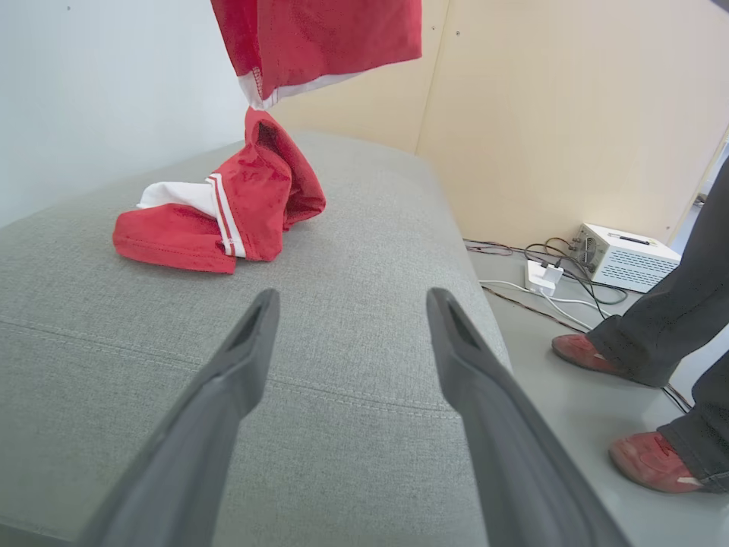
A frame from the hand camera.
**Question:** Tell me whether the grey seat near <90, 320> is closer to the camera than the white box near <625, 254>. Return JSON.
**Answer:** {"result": true}

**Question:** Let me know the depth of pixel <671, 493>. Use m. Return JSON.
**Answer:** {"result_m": 0.609}

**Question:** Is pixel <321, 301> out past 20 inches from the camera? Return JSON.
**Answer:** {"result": false}

